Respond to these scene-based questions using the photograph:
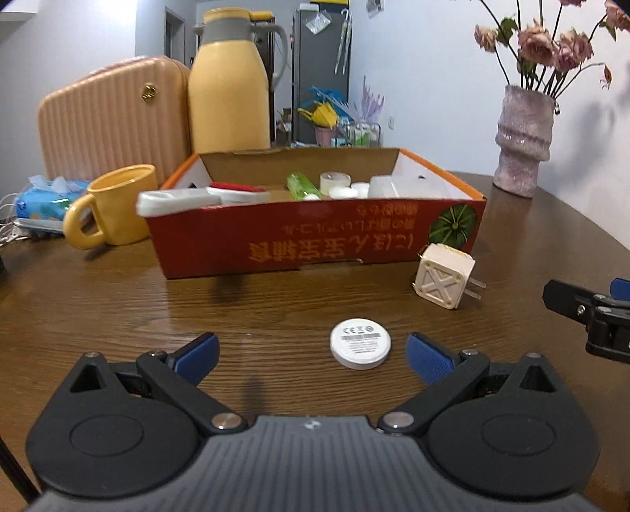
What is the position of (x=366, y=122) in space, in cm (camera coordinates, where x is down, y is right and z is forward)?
(-112.3, 42.2, 214.3)

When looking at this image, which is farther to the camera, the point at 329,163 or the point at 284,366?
the point at 329,163

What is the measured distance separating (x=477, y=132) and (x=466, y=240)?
93.2 centimetres

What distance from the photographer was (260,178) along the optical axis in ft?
1.436

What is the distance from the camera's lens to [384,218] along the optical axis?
253 mm

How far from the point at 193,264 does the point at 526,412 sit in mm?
258

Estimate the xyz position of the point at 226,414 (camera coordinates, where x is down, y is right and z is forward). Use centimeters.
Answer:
(3.6, -2.1, 6.1)

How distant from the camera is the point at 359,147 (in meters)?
0.436

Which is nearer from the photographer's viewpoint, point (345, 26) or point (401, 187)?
point (401, 187)

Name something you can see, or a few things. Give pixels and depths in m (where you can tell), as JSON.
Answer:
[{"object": "white round disc", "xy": [360, 349], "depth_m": 0.184}, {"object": "peach case", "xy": [110, 122], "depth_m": 0.355}, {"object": "red cardboard box", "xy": [315, 240], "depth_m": 0.256}, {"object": "yellow thermos", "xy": [230, 83], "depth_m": 0.378}, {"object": "tissue pack", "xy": [43, 201]}, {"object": "cream plug adapter", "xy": [443, 276], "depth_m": 0.220}]

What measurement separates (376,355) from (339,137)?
85.10 inches

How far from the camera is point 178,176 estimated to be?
30.1 cm

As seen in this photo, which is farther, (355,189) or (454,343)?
(355,189)

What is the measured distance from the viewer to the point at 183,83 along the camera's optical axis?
0.379 m

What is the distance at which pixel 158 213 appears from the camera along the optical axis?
17.3cm

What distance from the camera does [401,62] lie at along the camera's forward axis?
4.664ft

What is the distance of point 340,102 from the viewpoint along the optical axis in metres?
2.208

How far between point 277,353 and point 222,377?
0.134 ft
